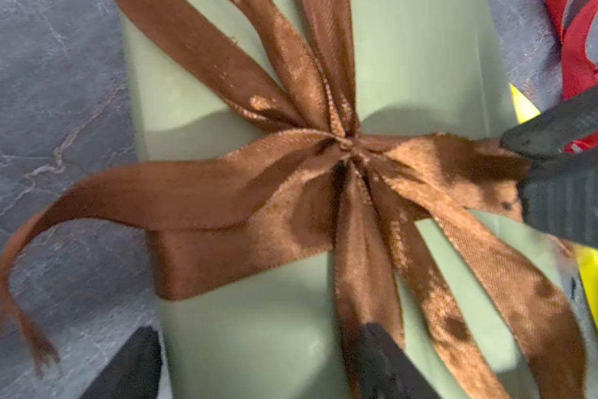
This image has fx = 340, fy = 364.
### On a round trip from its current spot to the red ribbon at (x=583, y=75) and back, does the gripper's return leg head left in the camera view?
yes

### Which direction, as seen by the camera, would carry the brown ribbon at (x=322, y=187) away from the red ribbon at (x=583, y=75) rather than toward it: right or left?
left

